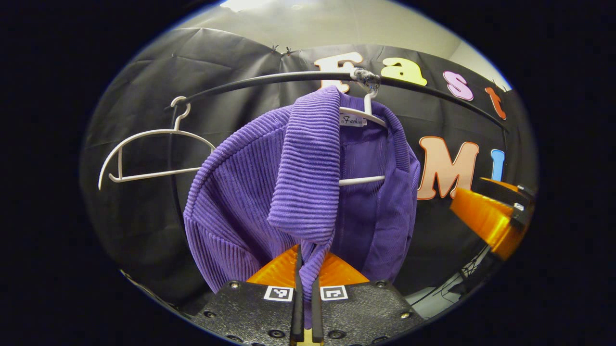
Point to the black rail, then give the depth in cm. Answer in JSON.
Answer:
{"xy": [269, 79], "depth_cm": 17.9}

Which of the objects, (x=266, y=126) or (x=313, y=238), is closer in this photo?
(x=313, y=238)

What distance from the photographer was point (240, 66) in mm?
521

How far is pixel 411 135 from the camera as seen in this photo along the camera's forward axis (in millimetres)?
471

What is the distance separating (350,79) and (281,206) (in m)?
0.202

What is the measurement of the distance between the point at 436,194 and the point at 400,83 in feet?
1.711

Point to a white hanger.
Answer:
(368, 113)

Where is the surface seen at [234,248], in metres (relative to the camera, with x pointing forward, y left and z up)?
(0.092, 0.054, -0.062)

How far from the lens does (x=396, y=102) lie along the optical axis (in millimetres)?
494

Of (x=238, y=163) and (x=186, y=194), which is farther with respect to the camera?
(x=186, y=194)

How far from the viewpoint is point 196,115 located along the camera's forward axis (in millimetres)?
404

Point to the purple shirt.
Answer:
(250, 192)

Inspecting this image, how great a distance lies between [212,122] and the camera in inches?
18.44

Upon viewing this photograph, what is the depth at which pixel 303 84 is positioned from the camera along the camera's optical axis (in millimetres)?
709

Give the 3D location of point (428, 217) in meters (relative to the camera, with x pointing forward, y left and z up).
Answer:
(0.463, -0.496, -0.202)

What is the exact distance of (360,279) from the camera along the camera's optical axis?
70mm

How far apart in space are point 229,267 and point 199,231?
0.041 meters

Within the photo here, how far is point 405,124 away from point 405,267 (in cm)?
73.0

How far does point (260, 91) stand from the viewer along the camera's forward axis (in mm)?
666
